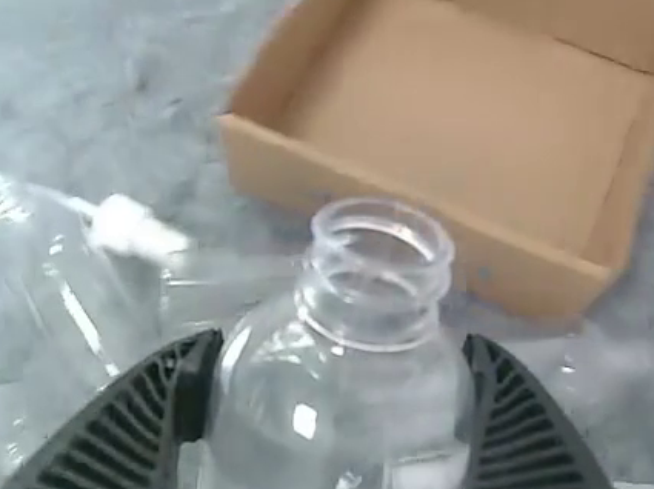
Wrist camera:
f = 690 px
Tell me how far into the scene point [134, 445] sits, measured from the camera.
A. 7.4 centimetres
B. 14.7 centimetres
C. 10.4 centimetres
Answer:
C. 10.4 centimetres
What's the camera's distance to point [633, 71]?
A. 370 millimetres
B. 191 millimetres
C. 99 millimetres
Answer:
A. 370 millimetres
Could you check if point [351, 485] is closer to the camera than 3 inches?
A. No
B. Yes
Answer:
A. No
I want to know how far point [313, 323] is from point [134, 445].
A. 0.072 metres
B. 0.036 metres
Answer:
B. 0.036 metres
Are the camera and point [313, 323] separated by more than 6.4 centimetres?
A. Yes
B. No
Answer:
A. Yes
